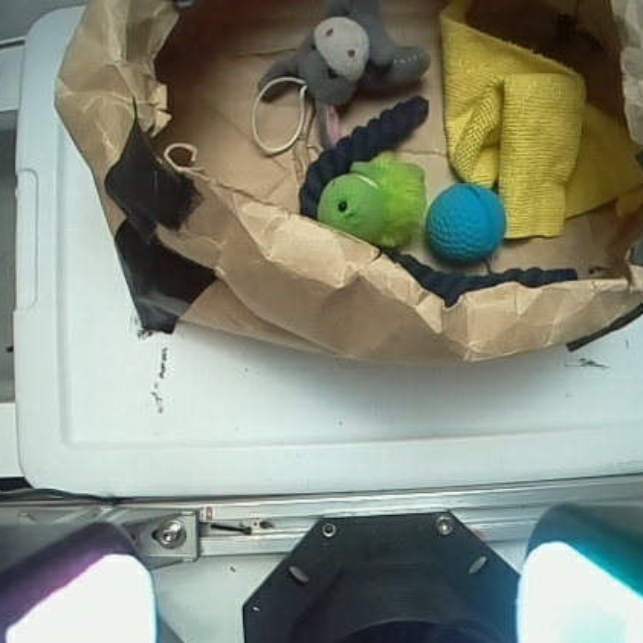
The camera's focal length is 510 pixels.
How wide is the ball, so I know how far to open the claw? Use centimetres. ~4.0 cm
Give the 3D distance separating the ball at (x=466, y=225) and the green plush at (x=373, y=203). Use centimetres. ~4.8 cm
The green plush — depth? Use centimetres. ~24.6 cm
